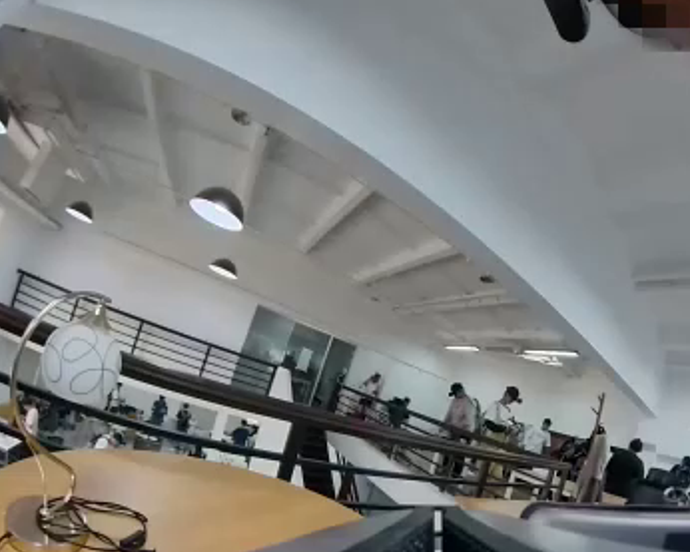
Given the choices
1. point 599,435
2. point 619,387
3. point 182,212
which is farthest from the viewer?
point 182,212

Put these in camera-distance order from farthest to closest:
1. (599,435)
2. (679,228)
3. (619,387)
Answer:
(619,387) → (679,228) → (599,435)

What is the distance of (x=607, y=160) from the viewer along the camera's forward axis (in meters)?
2.032

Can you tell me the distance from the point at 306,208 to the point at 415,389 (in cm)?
407.6

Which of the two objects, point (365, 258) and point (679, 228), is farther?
point (365, 258)

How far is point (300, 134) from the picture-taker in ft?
4.993

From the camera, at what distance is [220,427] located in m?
5.427

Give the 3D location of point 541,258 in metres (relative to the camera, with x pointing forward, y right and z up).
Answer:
(1.925, 1.386, 0.201)

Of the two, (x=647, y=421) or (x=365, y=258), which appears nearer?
(x=647, y=421)

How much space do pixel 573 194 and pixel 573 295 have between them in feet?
3.023

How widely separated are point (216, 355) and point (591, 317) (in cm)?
619.1

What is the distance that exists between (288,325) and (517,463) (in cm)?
554.4

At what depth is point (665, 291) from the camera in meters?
2.435

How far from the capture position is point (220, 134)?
13.459 feet

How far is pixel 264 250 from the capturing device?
629.1 centimetres

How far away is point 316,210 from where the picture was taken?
5.283 metres

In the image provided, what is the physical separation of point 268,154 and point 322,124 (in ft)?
10.786

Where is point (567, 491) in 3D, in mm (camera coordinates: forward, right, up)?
(1837, 2062, -1979)

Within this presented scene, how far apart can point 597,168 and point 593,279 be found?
103.6cm

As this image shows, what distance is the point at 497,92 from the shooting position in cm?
197.2

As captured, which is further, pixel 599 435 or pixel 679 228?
pixel 679 228

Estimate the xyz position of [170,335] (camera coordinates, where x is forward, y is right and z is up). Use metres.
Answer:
(5.595, -3.338, -0.957)

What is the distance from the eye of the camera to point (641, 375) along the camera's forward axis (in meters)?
2.614
